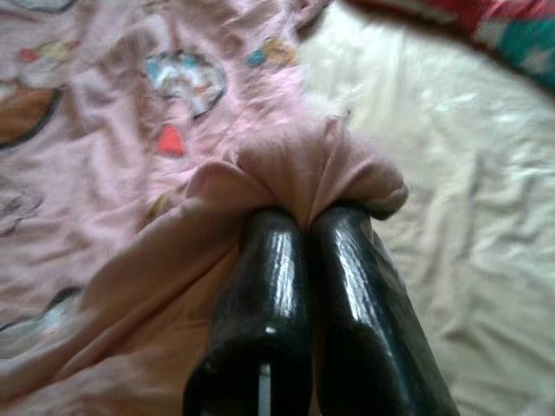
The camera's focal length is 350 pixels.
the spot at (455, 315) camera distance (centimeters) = 38.7
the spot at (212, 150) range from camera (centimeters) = 51.3
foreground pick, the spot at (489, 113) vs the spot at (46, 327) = spot at (46, 327)
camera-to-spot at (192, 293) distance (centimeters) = 11.0
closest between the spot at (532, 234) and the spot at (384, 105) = spot at (532, 234)
